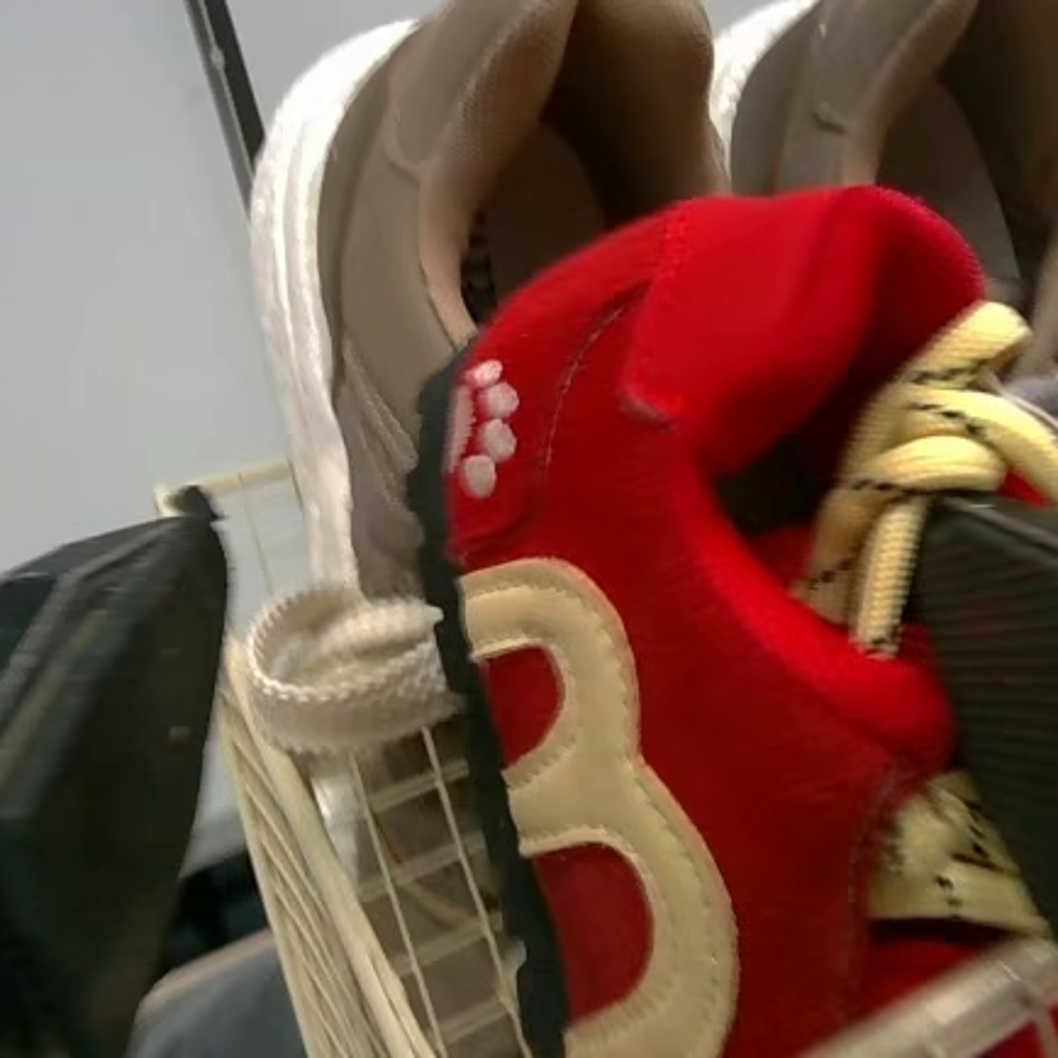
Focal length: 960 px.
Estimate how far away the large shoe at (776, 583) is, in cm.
9.5
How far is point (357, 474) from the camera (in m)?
0.161
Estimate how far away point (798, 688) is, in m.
0.086
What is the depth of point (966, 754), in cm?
8.5
